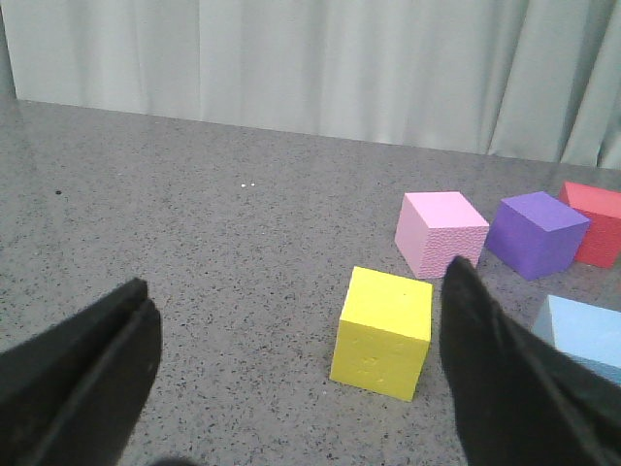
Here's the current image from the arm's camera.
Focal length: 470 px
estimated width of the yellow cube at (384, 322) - 0.058 m.
